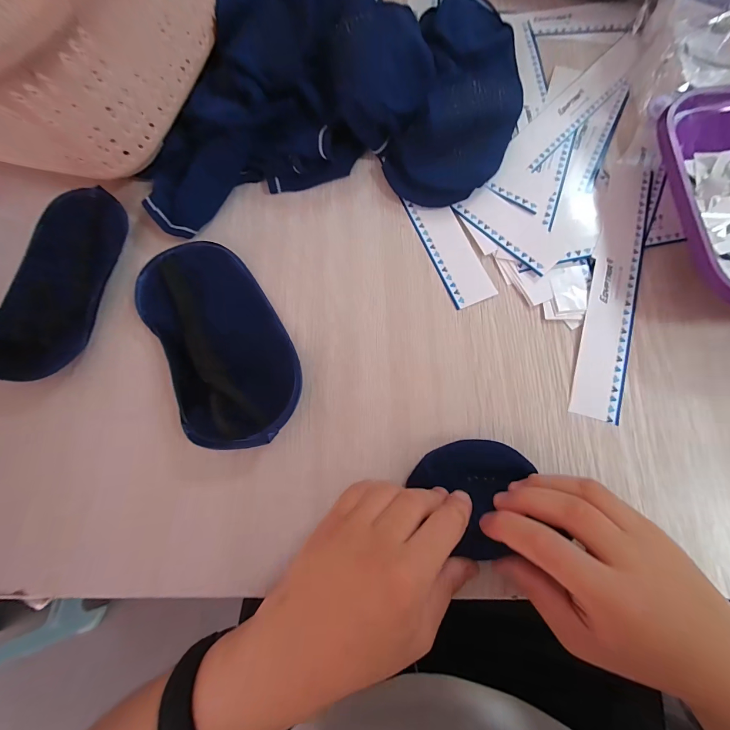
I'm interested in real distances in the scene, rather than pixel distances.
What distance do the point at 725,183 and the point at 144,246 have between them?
1.618ft

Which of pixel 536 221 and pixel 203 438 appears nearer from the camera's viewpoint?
pixel 203 438

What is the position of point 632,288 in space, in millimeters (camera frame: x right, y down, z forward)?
(206, -59, 252)

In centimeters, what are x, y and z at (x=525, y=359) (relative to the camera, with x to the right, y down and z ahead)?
(12.0, -0.4, 24.6)

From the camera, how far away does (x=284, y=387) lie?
0.778ft

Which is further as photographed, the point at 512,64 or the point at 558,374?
the point at 512,64

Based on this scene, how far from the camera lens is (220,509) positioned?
23.9cm

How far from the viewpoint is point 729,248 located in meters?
0.250

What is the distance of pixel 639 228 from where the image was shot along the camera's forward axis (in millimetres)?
263

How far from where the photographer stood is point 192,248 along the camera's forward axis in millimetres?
270

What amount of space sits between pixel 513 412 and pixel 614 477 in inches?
3.01

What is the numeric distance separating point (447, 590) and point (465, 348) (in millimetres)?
156

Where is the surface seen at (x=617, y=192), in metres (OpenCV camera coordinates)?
(0.210, -0.144, 0.273)

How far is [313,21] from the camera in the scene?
26.7 centimetres

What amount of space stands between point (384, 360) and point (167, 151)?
0.859 feet

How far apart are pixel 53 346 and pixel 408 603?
0.327 m

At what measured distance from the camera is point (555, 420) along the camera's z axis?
0.234 metres

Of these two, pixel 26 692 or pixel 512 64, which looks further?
pixel 26 692

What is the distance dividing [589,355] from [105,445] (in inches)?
14.74

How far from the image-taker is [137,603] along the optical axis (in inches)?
44.70

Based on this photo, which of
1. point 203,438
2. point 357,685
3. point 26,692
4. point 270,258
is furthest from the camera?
point 26,692

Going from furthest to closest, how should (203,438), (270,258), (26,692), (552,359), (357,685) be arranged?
(26,692)
(270,258)
(552,359)
(203,438)
(357,685)

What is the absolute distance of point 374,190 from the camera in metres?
0.293
